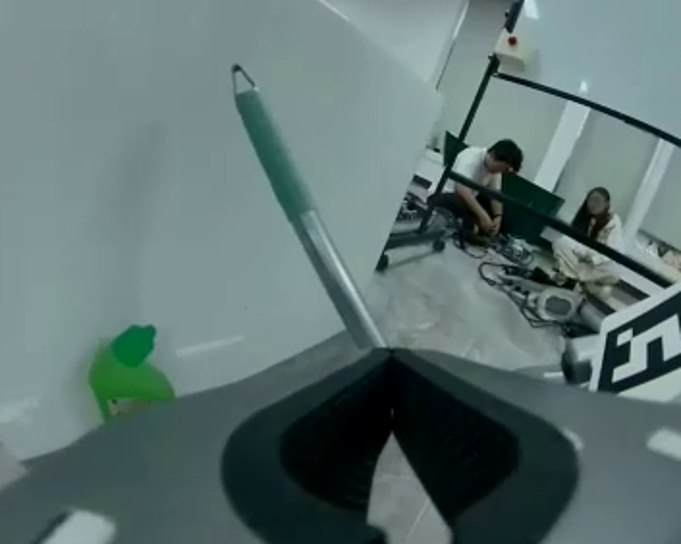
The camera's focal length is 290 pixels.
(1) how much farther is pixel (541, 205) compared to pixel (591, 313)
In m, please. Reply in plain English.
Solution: Roughly 0.930 meters farther from the camera.
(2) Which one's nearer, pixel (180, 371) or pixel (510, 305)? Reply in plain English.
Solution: Pixel (180, 371) sits closer.
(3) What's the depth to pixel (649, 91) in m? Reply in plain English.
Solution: 0.467 meters or so.
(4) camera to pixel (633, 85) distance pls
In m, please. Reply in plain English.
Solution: That's 0.495 meters.
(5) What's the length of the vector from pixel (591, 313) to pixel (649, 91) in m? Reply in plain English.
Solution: Approximately 0.869 meters.
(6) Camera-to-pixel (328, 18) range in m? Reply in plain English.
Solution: About 0.229 meters from the camera.
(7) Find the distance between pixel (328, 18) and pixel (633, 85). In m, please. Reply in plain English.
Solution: Around 0.991 meters, point to point.
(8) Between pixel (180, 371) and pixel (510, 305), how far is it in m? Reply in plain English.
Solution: About 1.096 meters, straight-line.
